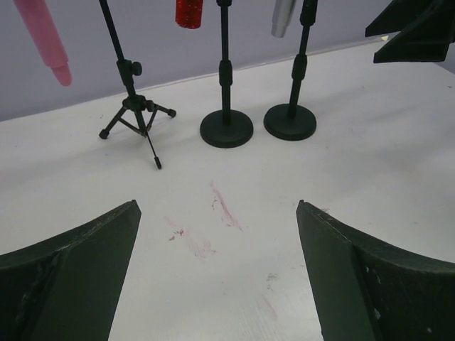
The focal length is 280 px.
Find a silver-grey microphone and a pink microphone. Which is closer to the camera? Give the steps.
Silver-grey microphone: at (283, 11), depth ≈ 44.1 cm
Pink microphone: at (35, 13), depth ≈ 33.8 cm
Compare the depths: 33.8 < 44.1
Closer to the camera: pink microphone
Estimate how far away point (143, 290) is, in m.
0.367
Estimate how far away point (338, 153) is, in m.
0.532
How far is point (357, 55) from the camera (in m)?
0.799
